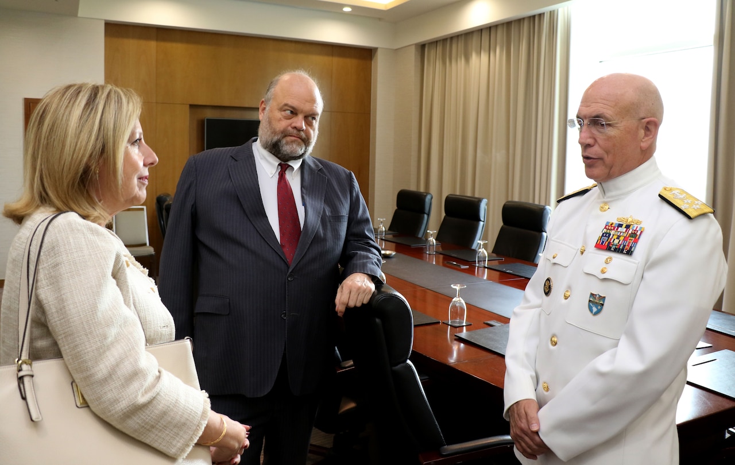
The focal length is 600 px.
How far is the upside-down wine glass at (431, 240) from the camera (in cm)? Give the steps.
Endpoints: (432, 230), (430, 254)
Actual size ≈ 18.9 cm
Size in pixels = √((432 - 430)² + (254 - 230)²) = 24 px
Distance from the camera = focal length · actual size / size in pixels = 600 · 18.9 / 24 = 472.5 cm
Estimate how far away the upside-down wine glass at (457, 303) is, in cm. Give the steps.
Endpoints: (455, 284), (458, 327)
Actual size ≈ 19.5 cm
Size in pixels = √((458 - 455)² + (327 - 284)²) = 43 px
Distance from the camera = focal length · actual size / size in pixels = 600 · 19.5 / 43 = 272.1 cm
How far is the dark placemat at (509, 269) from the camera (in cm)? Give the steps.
Endpoints: (488, 265), (533, 274)
Actual size ≈ 30.2 cm
Size in pixels = √((533 - 488)² + (274 - 265)²) = 46 px
Distance from the camera = focal length · actual size / size in pixels = 600 · 30.2 / 46 = 393.9 cm
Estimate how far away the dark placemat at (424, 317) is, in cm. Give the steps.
Endpoints: (413, 323), (440, 320)
Actual size ≈ 12.5 cm
Size in pixels = √((440 - 413)² + (323 - 320)²) = 27 px
Distance from the camera = focal length · actual size / size in pixels = 600 · 12.5 / 27 = 277.8 cm
